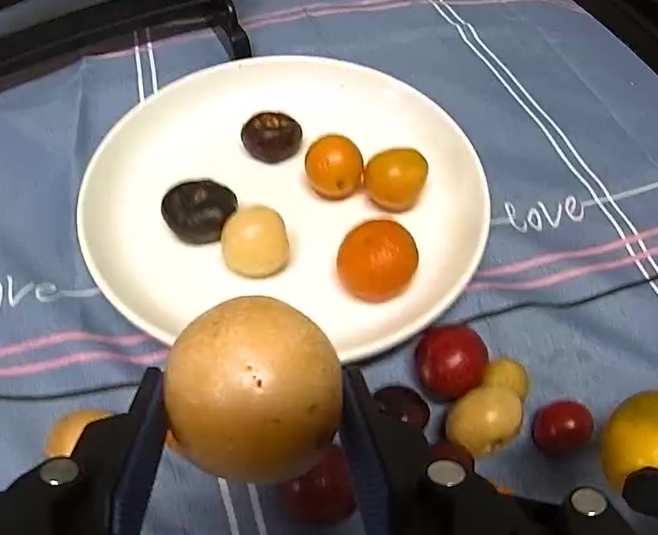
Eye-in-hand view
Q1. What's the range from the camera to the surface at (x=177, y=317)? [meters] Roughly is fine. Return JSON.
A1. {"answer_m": 0.26}

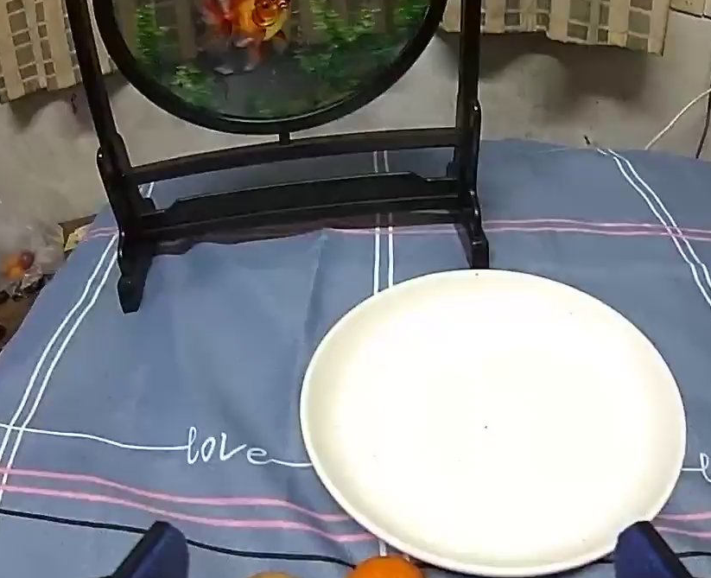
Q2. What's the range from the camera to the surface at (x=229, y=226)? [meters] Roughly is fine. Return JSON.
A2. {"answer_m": 0.53}

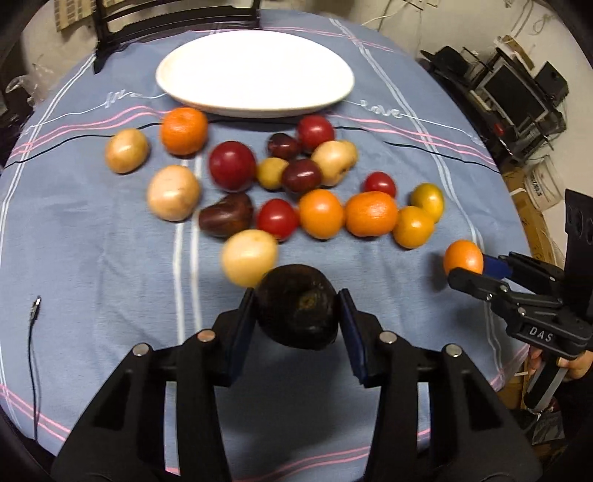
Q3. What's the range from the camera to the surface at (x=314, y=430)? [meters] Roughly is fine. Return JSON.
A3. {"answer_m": 0.12}

